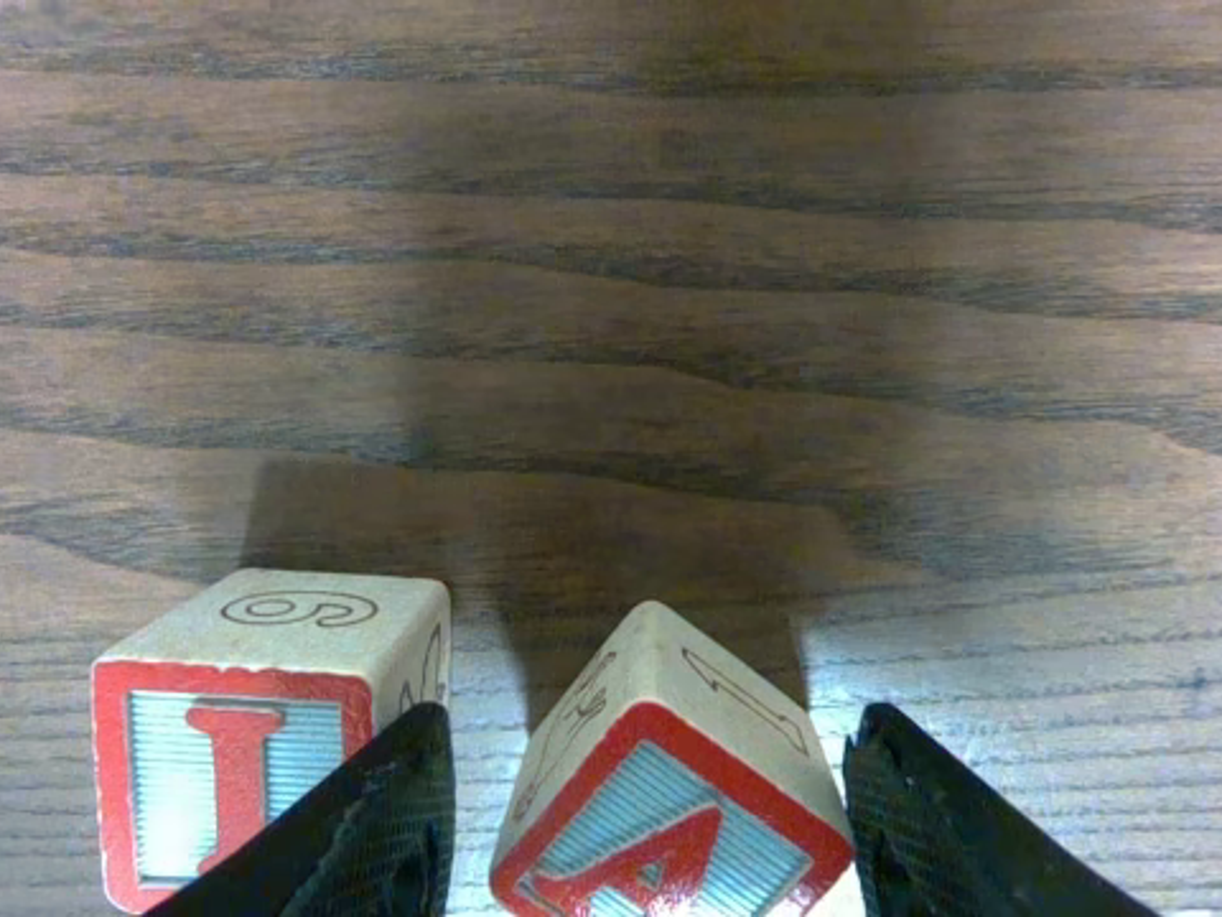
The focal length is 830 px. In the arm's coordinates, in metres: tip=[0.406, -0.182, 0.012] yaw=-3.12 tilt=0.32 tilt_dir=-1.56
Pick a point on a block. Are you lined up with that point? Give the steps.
Block: at (266, 676)
Where the gripper would land: (634, 751)
Gap right in the picture ≈ -0.038 m
Gap up in the picture ≈ 0.014 m
Picture right, in the arm's axes = (cos(yaw), sin(yaw)) = (cos(-3.12), sin(-3.12)) = (-1.000, -0.022)
Picture up, in the arm's axes = (-sin(yaw), cos(yaw)) = (0.022, -1.000)
Move = gap right * picture right + gap up * picture up = -0.038 * (-1.000, -0.022) + 0.014 * (0.022, -1.000) = (0.038, -0.013) m
Goal = tip + move = (0.406, -0.182) + (0.038, -0.013) = (0.444, -0.195) m
Distance to move = sqrt(0.038^2 + (-0.013)^2) = 0.040 m
Lined up (within 0.02 m)? 0.040 >= 0.02, so no
